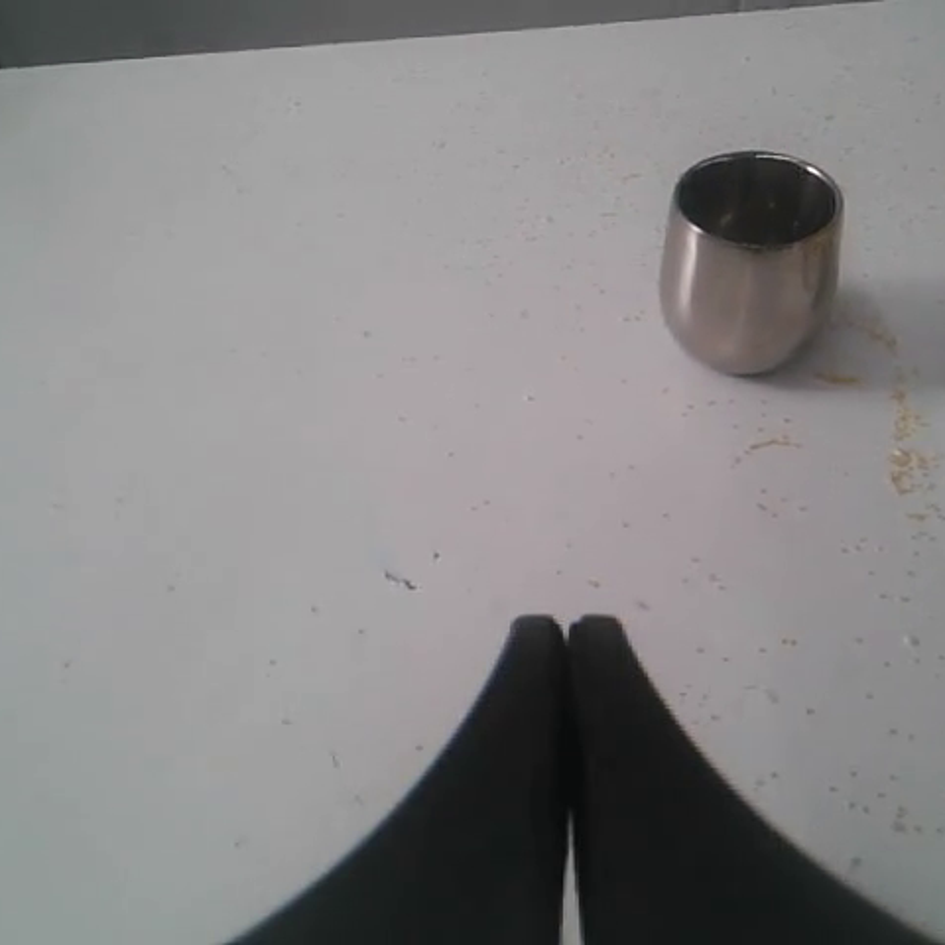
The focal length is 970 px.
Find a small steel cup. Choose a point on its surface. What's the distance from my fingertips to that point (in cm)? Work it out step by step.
Where the fingertips would meet: at (563, 687), depth ≈ 12.0 cm
Small steel cup: at (747, 284), depth ≈ 37.8 cm
Forward = object depth - fingertip depth = 37.8 - 12.0 = 25.8 cm
Right of the fingertips ≈ 7.5 cm
Down from the fingertips ≈ -8.8 cm
Straight-line distance = sqrt(forward^2 + right^2 + down^2) = sqrt(25.8^2 + 7.5^2 + (-8.8)^2) = 28.3 cm
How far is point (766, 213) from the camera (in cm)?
42.0
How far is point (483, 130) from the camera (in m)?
0.58
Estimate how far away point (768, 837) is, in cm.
7.3
